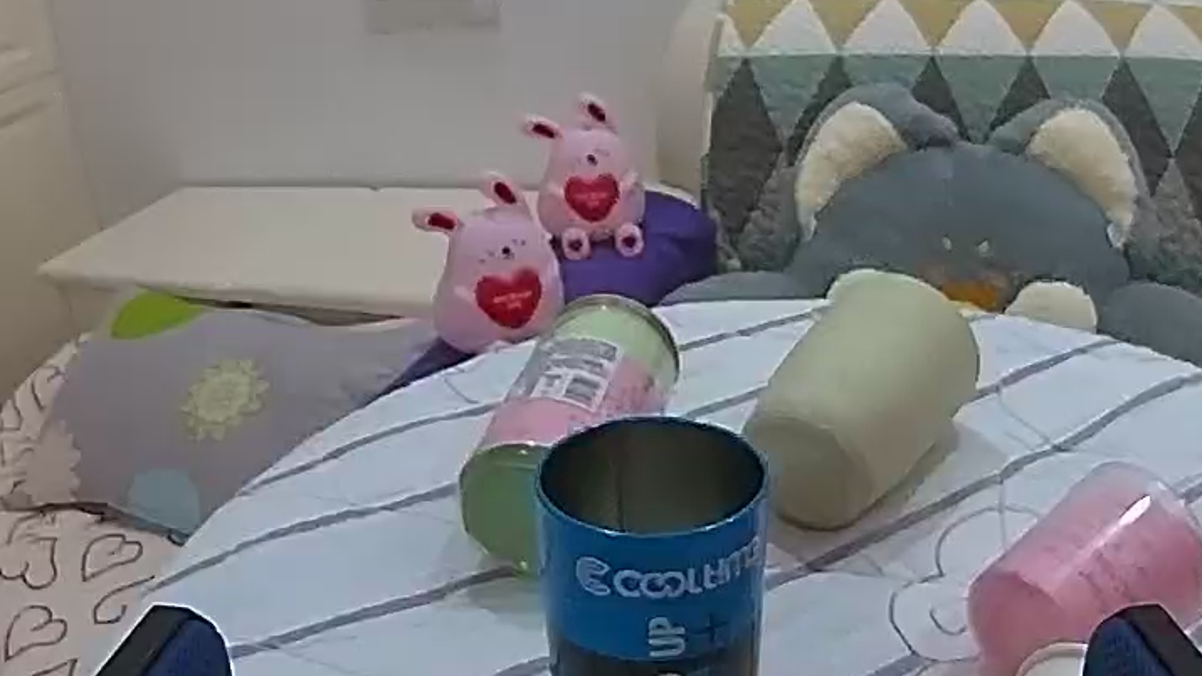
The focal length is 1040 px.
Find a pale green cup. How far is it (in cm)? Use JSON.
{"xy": [868, 397], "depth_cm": 39.8}
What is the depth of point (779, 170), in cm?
111.8
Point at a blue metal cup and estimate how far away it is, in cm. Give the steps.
Position in the image: (658, 616)
Opposite edges: (545, 612), (762, 612)
Apparent size = 762 − 545 = 217 px
True size ≈ 5.8 cm
Distance = focal length × true size ÷ apparent size = 1040 × 5.8 ÷ 217 = 27.8 cm
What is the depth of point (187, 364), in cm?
117.6
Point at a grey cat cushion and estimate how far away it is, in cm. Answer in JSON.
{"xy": [960, 221], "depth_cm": 95.5}
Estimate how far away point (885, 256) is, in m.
0.977
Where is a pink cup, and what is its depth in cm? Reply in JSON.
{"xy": [1095, 574], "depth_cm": 29.2}
